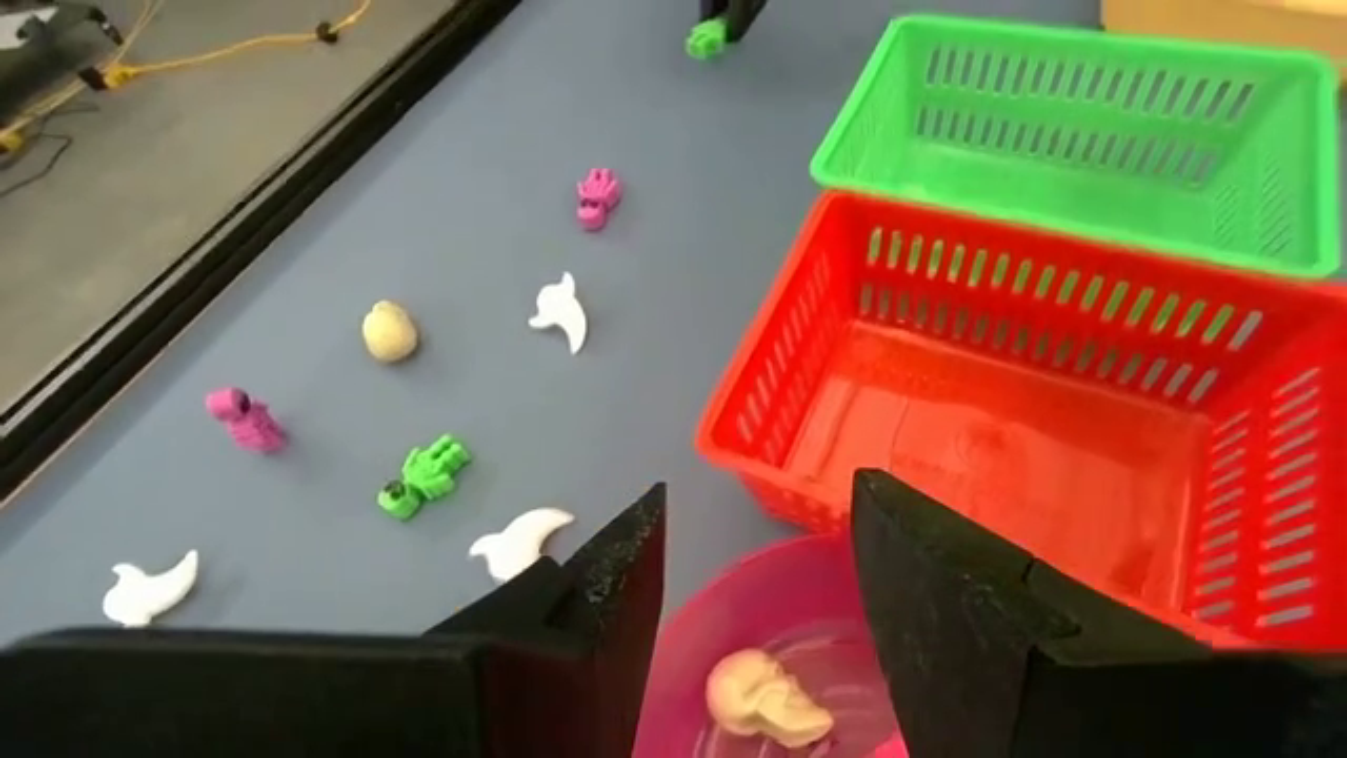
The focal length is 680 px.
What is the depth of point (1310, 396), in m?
0.183
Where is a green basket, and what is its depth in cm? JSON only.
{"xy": [1143, 140], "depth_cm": 27.8}
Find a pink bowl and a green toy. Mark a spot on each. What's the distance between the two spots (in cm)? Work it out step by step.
Pink bowl: pixel (779, 607), depth ≈ 19.5 cm
Green toy: pixel (432, 464), depth ≈ 25.1 cm
Offset in the image plane ≈ 12.5 cm
Depth offset = 25.1 - 19.5 = 5.6 cm
Distance = √(offset in the image plane² + depth offset²) = √(12.5² + 5.6²) = 13.7 cm
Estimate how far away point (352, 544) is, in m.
0.250
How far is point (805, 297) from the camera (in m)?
0.229
